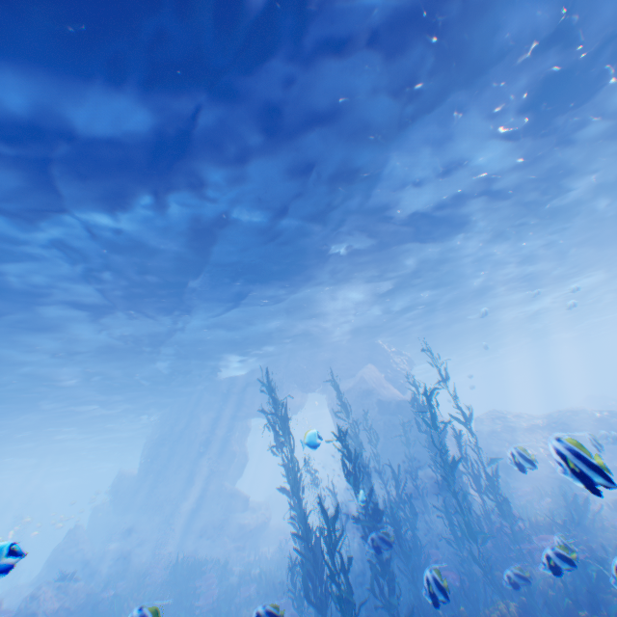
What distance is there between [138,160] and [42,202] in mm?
2877

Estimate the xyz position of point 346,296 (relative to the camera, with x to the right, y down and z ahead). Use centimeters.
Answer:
(210, -67, 1705)

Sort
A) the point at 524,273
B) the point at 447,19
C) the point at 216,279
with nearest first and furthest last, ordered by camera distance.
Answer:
1. the point at 447,19
2. the point at 216,279
3. the point at 524,273

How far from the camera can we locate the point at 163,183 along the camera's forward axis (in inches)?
328

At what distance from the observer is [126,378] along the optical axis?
20188 mm

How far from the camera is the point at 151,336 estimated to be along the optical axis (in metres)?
15.9

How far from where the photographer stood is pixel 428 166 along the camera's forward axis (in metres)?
10.0

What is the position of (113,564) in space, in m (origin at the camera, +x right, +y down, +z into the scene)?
(-12.85, 16.85, 20.31)

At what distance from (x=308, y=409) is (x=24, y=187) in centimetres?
4820

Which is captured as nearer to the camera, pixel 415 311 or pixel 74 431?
pixel 415 311

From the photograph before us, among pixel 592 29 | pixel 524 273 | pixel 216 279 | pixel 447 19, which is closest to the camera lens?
pixel 447 19

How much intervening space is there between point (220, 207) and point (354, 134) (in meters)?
4.43

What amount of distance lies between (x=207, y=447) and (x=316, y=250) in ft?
68.7

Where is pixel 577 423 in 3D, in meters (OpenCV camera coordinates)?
(16.38, 7.00, 18.75)

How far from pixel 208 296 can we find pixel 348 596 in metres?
11.2

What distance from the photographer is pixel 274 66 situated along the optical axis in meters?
6.51

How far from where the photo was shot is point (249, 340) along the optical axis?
63.6ft

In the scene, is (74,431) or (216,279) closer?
(216,279)

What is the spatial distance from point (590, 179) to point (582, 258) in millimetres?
10139

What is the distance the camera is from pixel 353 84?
23.7 ft

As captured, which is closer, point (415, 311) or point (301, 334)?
point (301, 334)

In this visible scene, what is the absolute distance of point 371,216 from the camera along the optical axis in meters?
11.5

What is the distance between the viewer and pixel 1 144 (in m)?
6.61
